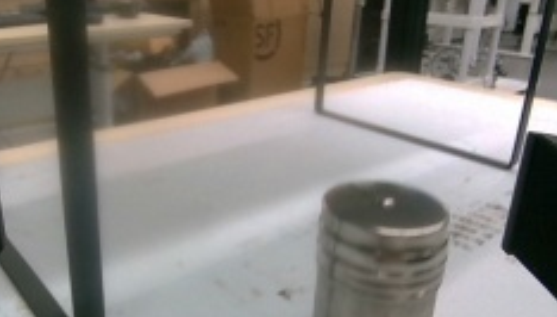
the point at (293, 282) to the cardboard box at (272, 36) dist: 103.8 in.
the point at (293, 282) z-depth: 10.6 in.
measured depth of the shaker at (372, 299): 6.6 in.
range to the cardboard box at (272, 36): 110.5 in.
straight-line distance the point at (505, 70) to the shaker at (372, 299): 168.2 in.
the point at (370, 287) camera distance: 6.6 in.
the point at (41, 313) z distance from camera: 8.9 in.
